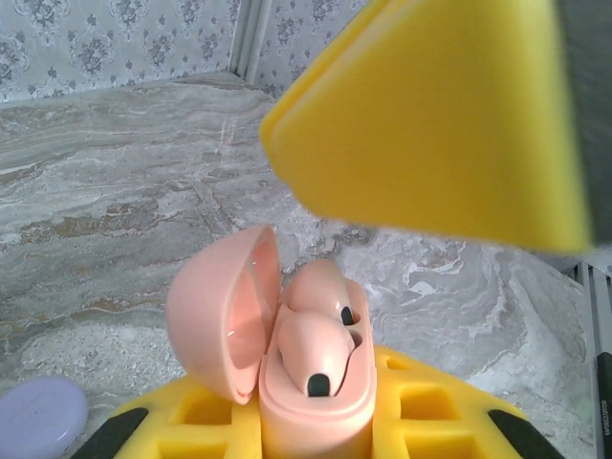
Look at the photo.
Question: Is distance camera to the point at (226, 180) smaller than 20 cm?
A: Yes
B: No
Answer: B

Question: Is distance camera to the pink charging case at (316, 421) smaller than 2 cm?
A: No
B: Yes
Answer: A

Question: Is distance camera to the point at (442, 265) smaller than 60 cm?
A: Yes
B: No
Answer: A

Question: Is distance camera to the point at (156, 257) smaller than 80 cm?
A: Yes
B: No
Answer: A

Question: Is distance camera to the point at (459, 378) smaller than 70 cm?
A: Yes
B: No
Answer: A

